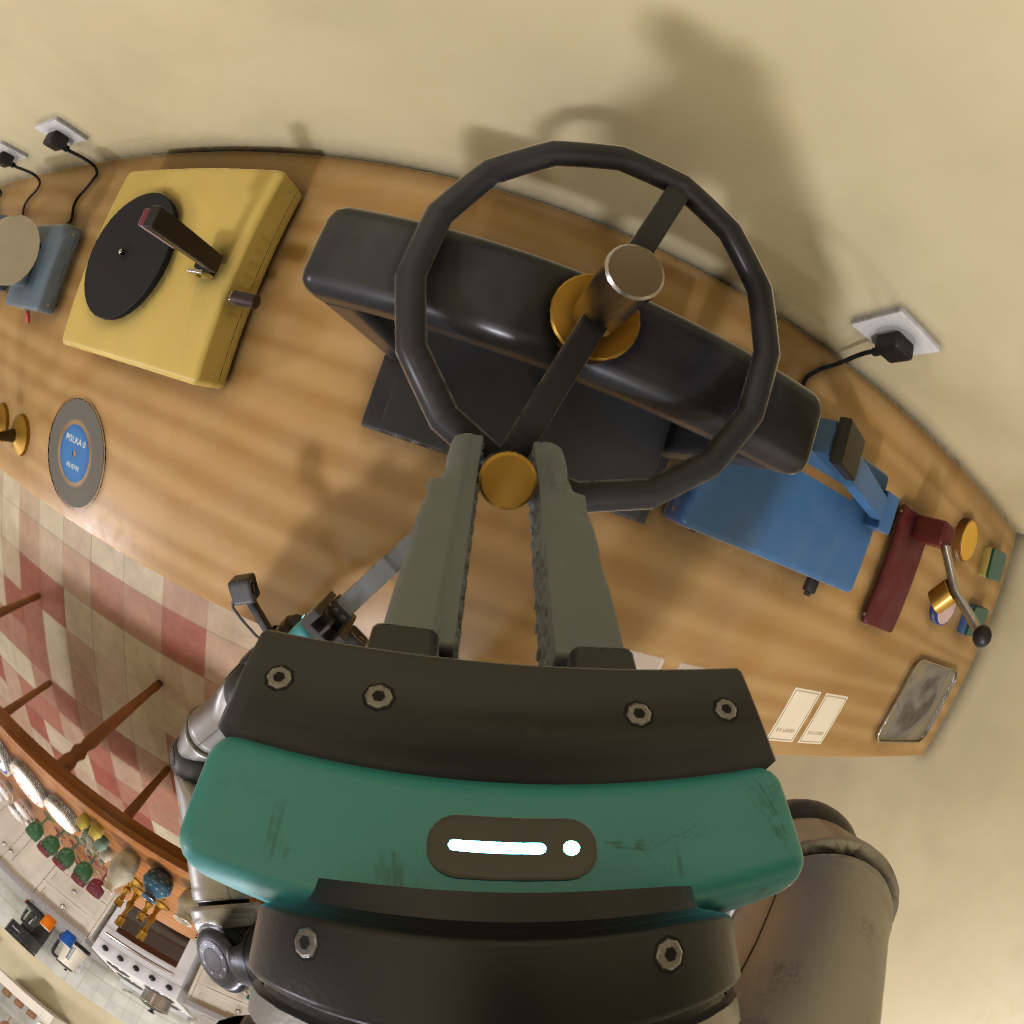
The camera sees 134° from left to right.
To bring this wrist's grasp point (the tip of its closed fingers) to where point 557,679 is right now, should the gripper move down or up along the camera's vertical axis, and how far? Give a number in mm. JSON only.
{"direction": "down", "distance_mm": 46}

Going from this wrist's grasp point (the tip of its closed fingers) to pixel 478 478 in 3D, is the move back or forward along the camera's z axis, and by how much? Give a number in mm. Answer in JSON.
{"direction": "back", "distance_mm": 30}

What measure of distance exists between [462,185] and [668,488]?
0.532 feet

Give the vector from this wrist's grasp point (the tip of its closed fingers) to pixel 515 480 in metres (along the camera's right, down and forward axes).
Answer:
(0.003, 0.011, -0.034)

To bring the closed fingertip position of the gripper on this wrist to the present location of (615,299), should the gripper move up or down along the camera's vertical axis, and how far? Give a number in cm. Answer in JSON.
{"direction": "up", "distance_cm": 5.4}

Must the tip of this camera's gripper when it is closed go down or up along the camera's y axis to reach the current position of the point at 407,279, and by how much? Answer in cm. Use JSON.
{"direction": "up", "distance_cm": 7.6}

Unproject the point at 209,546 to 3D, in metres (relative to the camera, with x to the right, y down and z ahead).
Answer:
(-0.382, 0.044, 0.461)

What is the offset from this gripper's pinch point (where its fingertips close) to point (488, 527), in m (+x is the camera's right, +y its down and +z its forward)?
(-0.023, 0.038, 0.308)

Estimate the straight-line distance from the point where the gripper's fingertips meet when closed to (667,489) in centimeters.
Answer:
7.1

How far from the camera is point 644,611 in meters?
0.50

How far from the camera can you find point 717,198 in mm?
301

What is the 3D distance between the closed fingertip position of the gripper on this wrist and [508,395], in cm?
21.1

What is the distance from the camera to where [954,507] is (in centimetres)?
51.5

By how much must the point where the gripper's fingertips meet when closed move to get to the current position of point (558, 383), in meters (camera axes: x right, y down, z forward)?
(0.021, -0.032, 0.007)

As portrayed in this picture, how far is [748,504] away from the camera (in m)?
0.42

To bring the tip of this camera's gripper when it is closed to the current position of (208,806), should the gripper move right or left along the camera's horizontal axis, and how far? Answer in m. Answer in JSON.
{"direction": "left", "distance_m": 0.033}

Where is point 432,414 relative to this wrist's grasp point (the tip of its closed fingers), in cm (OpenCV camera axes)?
(-3.0, -1.8, 0.4)

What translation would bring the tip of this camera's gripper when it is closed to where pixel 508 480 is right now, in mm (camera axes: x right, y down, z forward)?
(1, 11, -34)

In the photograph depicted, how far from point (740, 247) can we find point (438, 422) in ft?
0.55

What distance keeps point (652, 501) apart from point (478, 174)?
165 millimetres
